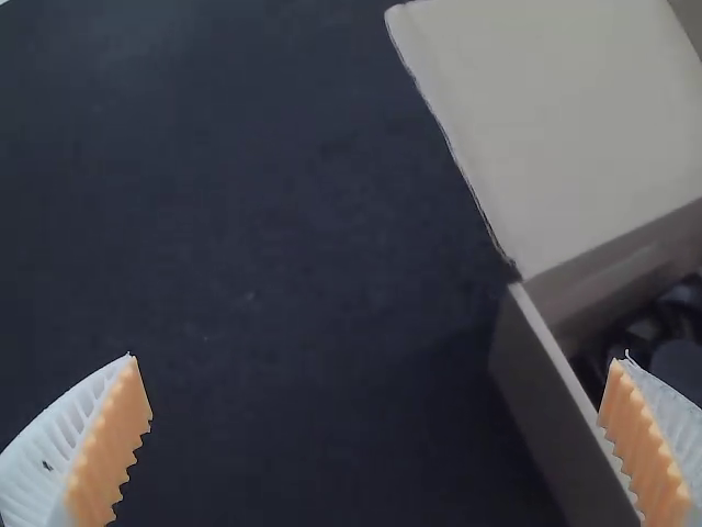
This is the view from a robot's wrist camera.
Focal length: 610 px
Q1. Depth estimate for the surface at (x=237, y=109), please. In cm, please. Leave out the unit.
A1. 43.3

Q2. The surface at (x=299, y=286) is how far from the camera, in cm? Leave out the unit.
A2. 35.0

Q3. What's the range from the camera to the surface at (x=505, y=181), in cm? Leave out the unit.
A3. 24.6

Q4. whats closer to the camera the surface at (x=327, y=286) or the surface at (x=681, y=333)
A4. surface at (x=681, y=333)

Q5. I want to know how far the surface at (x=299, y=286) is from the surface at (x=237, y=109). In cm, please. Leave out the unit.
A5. 16.7

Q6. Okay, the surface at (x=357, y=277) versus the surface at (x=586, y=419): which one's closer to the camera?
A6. surface at (x=586, y=419)

